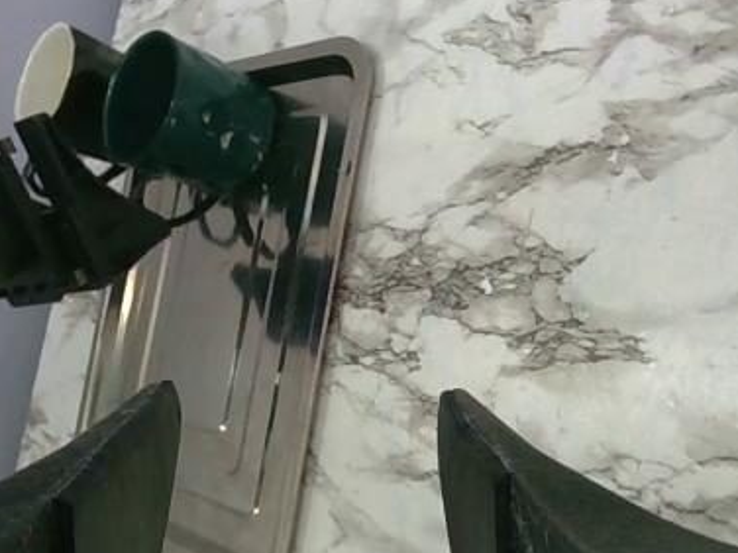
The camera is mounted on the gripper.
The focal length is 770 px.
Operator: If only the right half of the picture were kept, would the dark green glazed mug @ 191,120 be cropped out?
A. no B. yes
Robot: B
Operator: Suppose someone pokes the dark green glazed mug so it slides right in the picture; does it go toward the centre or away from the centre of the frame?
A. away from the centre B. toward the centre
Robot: B
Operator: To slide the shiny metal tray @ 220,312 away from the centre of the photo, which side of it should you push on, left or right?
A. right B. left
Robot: A
